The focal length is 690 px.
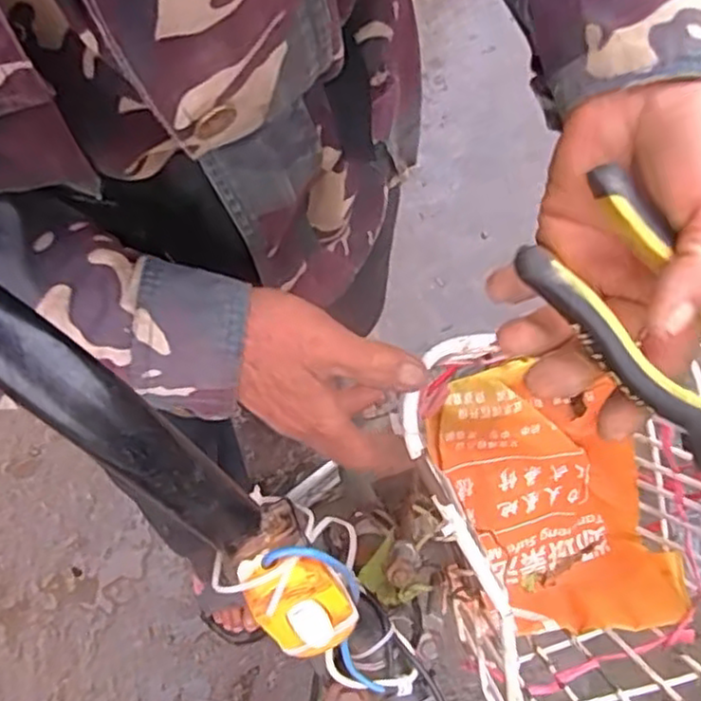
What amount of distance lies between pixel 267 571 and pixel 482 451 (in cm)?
38.7

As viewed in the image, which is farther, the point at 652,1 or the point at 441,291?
the point at 441,291

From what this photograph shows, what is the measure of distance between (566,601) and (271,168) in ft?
1.57

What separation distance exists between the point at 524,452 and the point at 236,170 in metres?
0.34

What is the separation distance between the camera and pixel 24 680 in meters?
1.14

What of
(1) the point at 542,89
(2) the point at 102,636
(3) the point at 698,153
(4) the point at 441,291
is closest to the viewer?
(3) the point at 698,153

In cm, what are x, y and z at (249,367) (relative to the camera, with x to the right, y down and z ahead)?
(-5.3, 1.1, 38.5)

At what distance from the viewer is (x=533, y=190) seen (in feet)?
4.80

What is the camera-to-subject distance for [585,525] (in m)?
0.67

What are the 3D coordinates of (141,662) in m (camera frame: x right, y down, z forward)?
(-0.350, 0.528, 1.140)

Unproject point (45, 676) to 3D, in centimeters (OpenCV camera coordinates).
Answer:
(-50.6, 54.6, 113.8)

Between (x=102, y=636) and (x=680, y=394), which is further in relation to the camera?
(x=102, y=636)

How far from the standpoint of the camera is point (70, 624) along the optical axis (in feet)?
3.84

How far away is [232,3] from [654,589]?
1.922ft

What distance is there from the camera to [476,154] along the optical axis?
155.8cm

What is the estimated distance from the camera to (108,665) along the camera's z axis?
1142 mm

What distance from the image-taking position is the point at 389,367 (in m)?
0.38

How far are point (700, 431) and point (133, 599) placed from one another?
1115 millimetres

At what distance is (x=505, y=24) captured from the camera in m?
1.63

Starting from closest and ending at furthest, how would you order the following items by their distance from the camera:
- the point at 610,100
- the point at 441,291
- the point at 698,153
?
1. the point at 698,153
2. the point at 610,100
3. the point at 441,291

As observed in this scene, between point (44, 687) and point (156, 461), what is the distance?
1155 millimetres

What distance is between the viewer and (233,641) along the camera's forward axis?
1.15 m

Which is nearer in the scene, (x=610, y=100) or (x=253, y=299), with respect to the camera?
(x=610, y=100)
